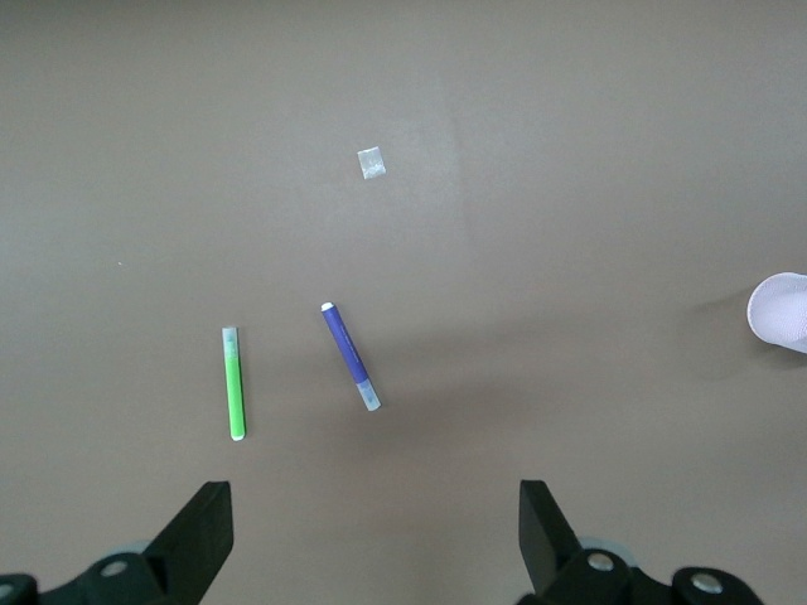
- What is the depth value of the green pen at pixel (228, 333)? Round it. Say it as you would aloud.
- Fifty-five centimetres.
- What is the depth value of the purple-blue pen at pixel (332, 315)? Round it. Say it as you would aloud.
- Fifty-five centimetres.
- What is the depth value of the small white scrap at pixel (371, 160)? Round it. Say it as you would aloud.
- Fifty-three centimetres.
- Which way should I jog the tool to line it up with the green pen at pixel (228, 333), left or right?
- Left.
